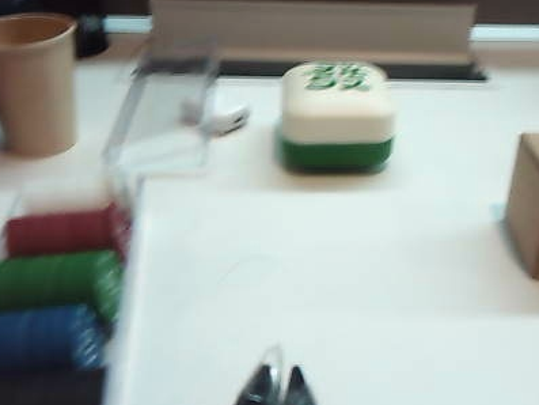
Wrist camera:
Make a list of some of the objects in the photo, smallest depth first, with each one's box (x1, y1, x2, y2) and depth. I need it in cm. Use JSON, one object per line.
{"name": "thread spool", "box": [5, 205, 130, 257], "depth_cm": 34.9}
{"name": "thread spool", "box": [22, 175, 114, 215], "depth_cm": 37.7}
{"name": "white earbud", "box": [182, 92, 251, 136], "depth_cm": 52.7}
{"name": "clear plastic box", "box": [103, 39, 219, 194], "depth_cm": 53.7}

